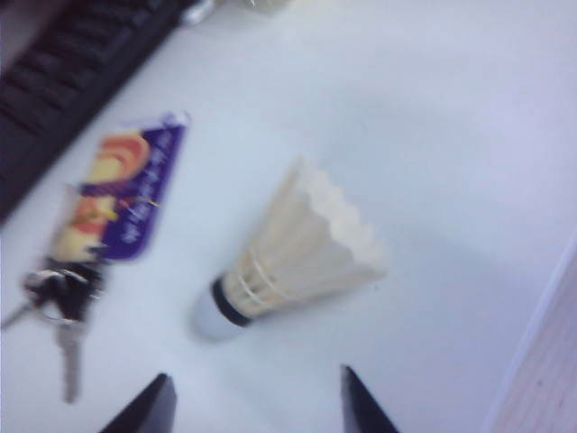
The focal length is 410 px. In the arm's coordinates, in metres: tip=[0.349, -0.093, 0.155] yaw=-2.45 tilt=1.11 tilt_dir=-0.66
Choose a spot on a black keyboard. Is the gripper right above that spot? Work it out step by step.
Black keyboard: pixel (75, 67)
Spot straight below the gripper: (353, 421)
Error right in the image ≈ -0.189 m
Error up in the image ≈ 0.239 m
Image right, in the arm's axes = (cos(yaw), sin(yaw)) = (cos(-2.45), sin(-2.45)) = (-0.770, -0.638)
Image up, in the arm's axes = (-sin(yaw), cos(yaw)) = (0.638, -0.770)
Move = error right * image right + error up * image up = -0.189 * (-0.770, -0.638) + 0.239 * (0.638, -0.770) = (0.298, -0.063) m
Target = tip + move = (0.349, -0.093) + (0.298, -0.063) = (0.647, -0.156) m
Distance to move = sqrt(0.298^2 + (-0.063)^2) = 0.305 m
Lined up (within 0.02 m)? 0.305 >= 0.02, so no
